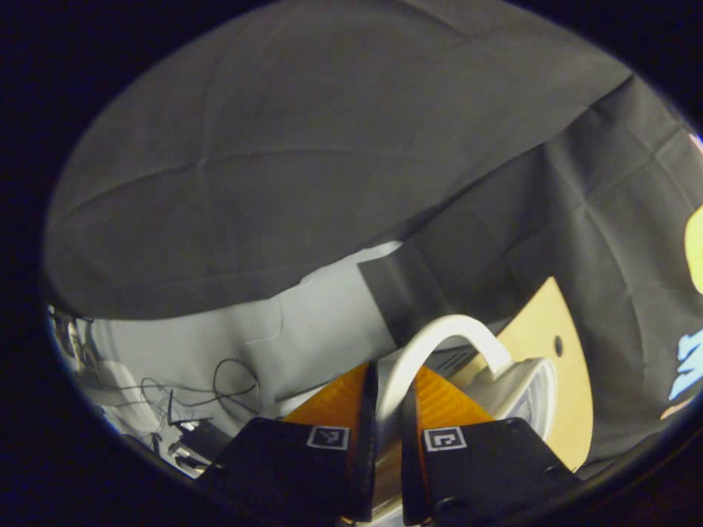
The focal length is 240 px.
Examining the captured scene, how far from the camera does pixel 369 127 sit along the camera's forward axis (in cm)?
39.4

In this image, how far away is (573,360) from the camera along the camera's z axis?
32.4cm

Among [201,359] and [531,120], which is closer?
[531,120]

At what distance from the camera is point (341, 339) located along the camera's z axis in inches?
42.32

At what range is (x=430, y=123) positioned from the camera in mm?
416

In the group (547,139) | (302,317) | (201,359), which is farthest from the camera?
(302,317)

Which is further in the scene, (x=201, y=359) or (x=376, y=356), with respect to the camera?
(x=376, y=356)

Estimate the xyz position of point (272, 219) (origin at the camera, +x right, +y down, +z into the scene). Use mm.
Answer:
(-202, -124, 563)

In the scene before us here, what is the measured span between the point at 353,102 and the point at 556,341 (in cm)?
67.5

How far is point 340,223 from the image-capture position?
70.9 cm

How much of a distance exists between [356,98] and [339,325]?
104.5cm

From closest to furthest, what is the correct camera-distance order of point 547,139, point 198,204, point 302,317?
point 198,204
point 547,139
point 302,317

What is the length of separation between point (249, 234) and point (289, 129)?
12.97 inches

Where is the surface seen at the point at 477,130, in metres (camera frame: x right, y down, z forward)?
(0.315, -0.413, 0.465)

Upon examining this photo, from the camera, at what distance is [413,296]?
1.250 metres

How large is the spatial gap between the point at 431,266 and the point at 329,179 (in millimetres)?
825

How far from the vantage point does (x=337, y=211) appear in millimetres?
641

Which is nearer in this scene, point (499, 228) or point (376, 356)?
point (499, 228)

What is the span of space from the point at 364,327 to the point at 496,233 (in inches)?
32.16

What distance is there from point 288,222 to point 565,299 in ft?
3.153

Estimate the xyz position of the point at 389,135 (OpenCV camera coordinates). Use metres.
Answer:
(0.071, -0.313, 0.431)

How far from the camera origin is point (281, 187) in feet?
1.548

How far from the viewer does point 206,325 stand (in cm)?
83.9
